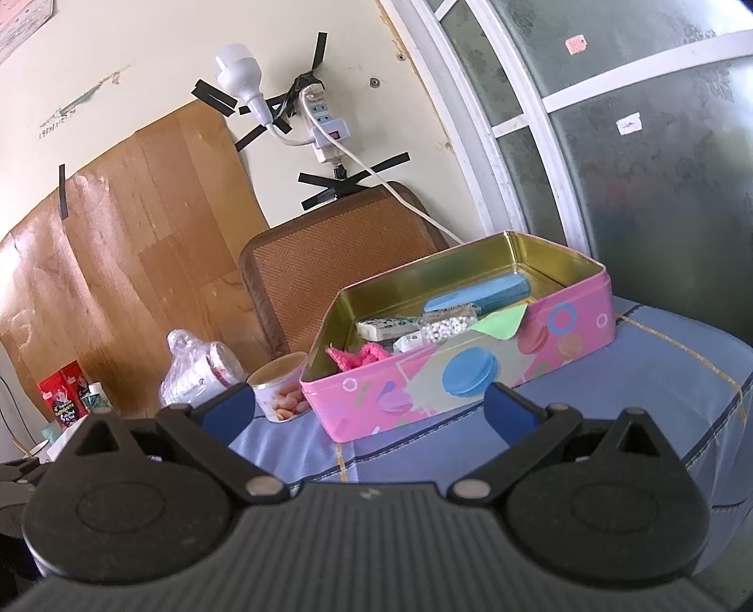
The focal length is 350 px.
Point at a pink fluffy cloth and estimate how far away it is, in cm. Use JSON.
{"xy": [346, 360], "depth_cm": 30.6}
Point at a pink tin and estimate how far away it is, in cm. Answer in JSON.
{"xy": [568, 319], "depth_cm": 25.6}
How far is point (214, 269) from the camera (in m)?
0.610
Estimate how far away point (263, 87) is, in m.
0.571
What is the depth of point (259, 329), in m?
0.640
